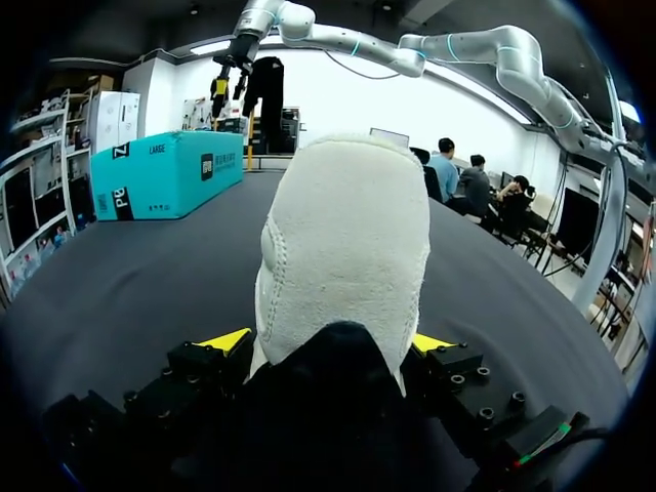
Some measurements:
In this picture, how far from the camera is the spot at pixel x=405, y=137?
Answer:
2.755 m
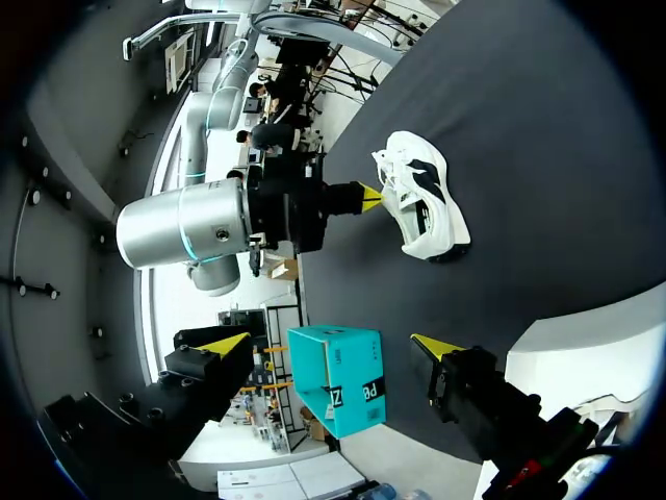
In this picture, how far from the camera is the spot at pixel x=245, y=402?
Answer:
2.617 m
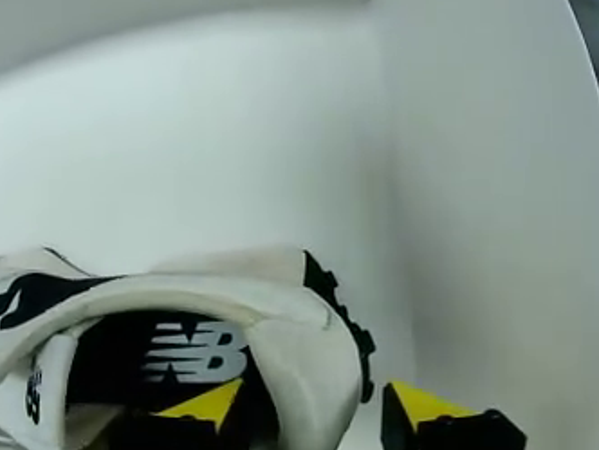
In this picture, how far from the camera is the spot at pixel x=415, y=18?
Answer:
0.149 m
